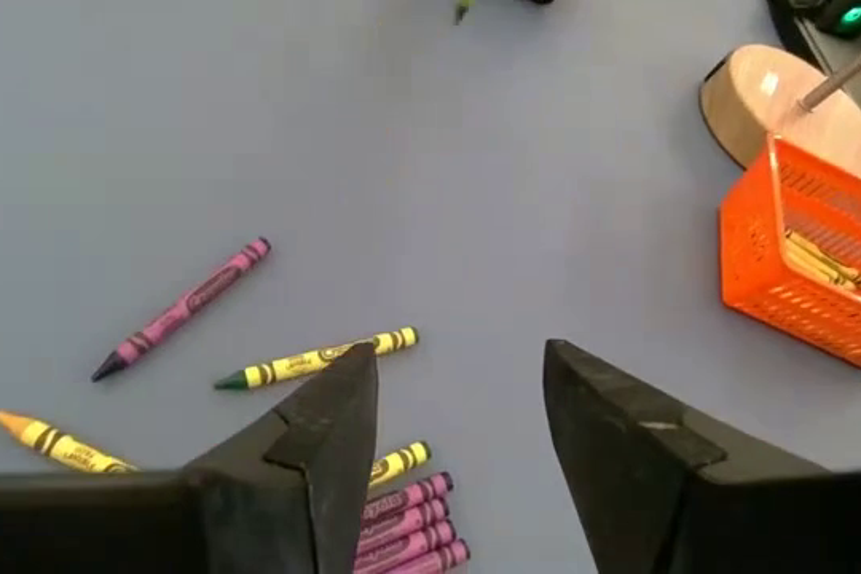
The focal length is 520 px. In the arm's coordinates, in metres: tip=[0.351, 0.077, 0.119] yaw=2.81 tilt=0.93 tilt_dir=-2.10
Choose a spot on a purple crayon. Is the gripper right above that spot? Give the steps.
Purple crayon: at (187, 308)
Going straight down, the gripper lands at: (360, 480)
Offset right in the image ~ -0.079 m
Offset up in the image ~ 0.064 m
Image right, in the arm's axes = (cos(yaw), sin(yaw)) = (cos(2.81), sin(2.81)) = (-0.946, 0.326)
Image up, in the arm's axes = (-sin(yaw), cos(yaw)) = (-0.326, -0.946)
Move = offset right * image right + offset up * image up = -0.079 * (-0.946, 0.326) + 0.064 * (-0.326, -0.946) = (0.054, -0.086) m
Goal = tip + move = (0.351, 0.077) + (0.054, -0.086) = (0.405, -0.009) m
Length of the move = sqrt(0.054**2 + (-0.086)**2) = 0.102 m
Lined up (within 0.02 m)? 0.102 >= 0.02, so no
